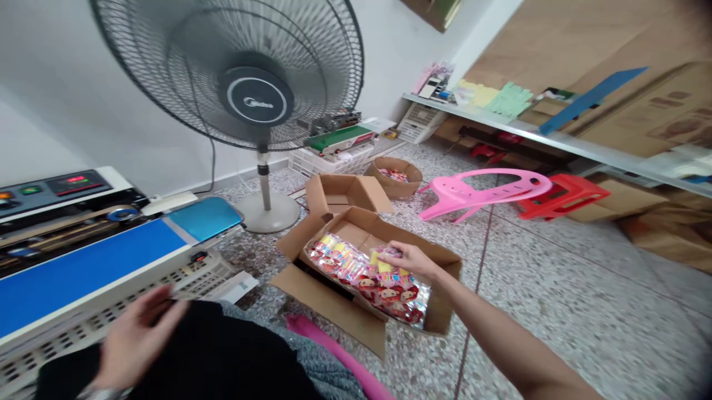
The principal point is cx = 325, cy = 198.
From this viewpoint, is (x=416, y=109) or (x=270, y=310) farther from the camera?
(x=416, y=109)

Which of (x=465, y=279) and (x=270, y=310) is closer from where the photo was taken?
(x=270, y=310)

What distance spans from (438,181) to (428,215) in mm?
334

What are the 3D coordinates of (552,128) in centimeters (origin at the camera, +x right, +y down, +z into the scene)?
(206.6, -85.2, 159.6)

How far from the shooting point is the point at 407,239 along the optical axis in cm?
67.8

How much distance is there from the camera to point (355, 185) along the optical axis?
1.189 m

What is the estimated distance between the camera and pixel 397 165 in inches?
56.51

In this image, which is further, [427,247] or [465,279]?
[465,279]

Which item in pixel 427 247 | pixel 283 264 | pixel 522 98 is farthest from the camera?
pixel 522 98

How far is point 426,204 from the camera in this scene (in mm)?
1479

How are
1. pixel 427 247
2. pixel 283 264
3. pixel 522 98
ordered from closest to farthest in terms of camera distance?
pixel 427 247, pixel 283 264, pixel 522 98

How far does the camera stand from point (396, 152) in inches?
80.98

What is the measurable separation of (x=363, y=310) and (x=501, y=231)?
61.56 inches

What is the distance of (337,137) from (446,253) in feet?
3.537

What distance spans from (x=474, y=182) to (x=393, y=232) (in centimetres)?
191.8

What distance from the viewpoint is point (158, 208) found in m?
0.471

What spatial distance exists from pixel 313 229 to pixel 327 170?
599mm

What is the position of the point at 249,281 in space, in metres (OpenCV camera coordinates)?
(-0.310, 0.450, 0.711)

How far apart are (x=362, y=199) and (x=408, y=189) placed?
0.359 meters

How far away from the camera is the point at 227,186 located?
3.790 feet

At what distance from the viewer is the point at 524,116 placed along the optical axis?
76.56 inches

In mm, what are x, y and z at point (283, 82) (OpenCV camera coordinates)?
(-78, -280, 315)

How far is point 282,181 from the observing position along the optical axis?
4.254 ft
